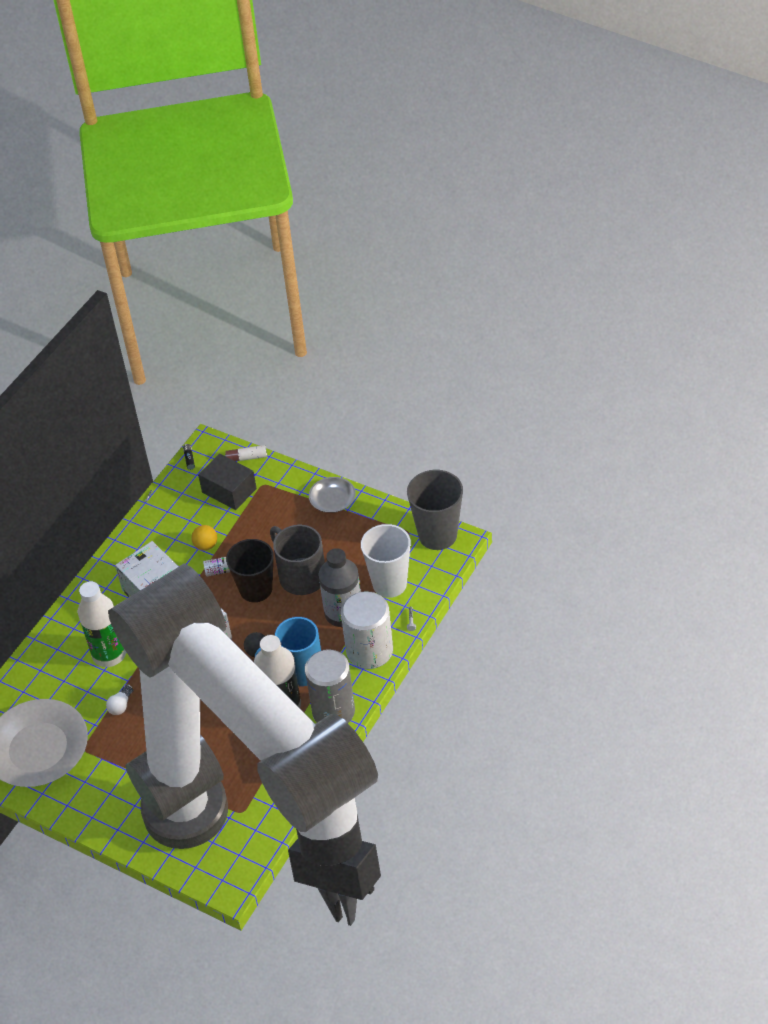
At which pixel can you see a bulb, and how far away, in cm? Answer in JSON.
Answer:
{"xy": [119, 700], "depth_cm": 274.7}

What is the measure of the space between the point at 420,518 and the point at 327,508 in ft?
0.67

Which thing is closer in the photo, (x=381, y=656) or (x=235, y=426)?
(x=381, y=656)

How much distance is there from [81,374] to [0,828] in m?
0.90

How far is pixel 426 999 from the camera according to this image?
10.180 feet

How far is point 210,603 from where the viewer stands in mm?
2101

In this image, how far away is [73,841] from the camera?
8.617 ft

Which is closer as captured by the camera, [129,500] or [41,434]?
[41,434]

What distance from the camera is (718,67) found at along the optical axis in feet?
15.66

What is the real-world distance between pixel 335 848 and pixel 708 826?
1385 millimetres

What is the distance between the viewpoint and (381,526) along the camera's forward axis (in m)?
2.84

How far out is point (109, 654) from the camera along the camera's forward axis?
2804 millimetres

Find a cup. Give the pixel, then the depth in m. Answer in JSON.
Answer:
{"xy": [387, 558], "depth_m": 2.892}

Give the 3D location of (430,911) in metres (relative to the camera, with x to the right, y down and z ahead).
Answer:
(0.084, 0.720, 3.212)

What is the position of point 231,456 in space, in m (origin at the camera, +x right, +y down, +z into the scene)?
(-0.264, -0.096, 3.081)

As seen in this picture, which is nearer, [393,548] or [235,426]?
[393,548]

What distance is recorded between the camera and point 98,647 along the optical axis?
9.145 ft

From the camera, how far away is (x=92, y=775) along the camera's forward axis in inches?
106.17

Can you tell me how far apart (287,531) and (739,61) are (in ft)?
8.10
